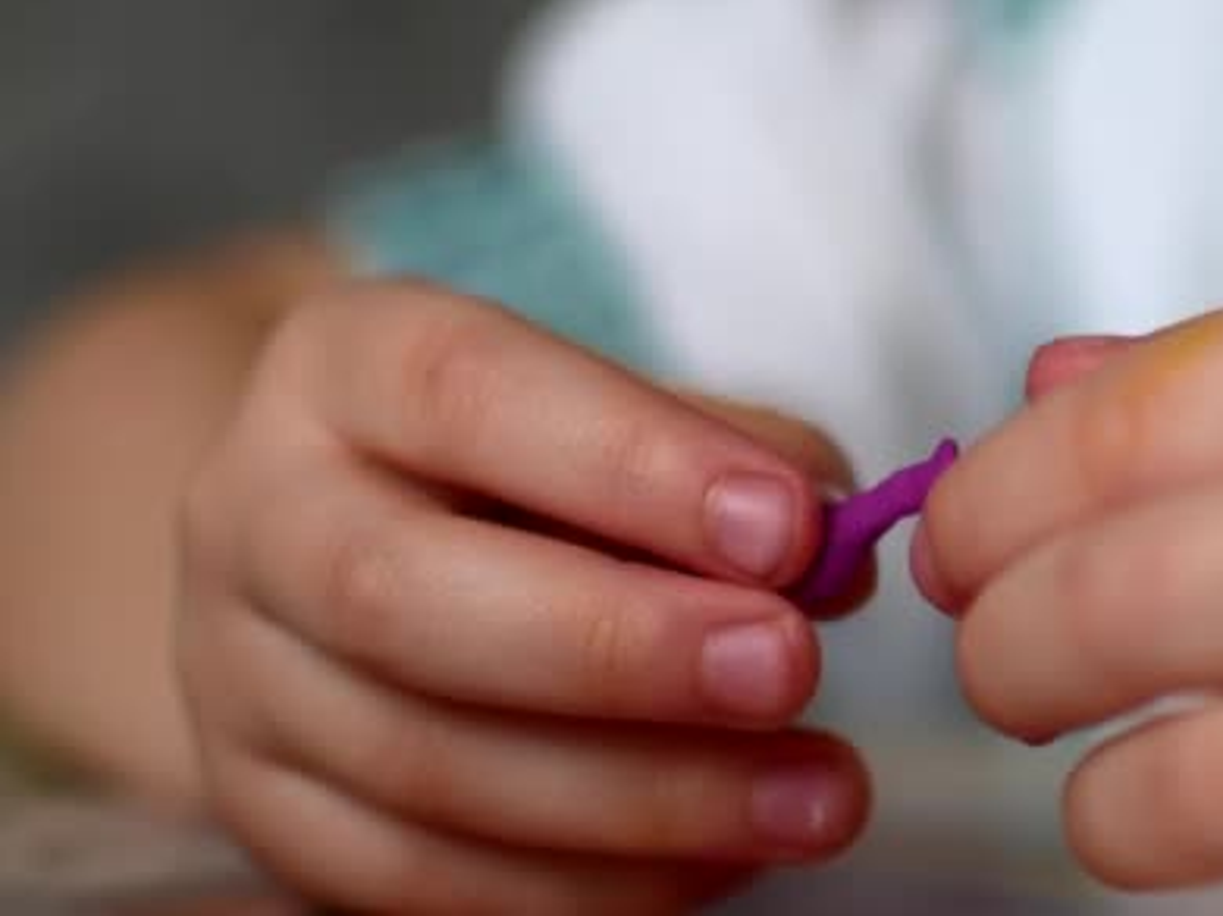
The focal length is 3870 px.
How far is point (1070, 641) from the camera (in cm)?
27.2
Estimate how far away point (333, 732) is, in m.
0.330
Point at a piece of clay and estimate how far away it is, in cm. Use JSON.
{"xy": [870, 525], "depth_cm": 29.3}
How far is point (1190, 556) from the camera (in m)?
0.266
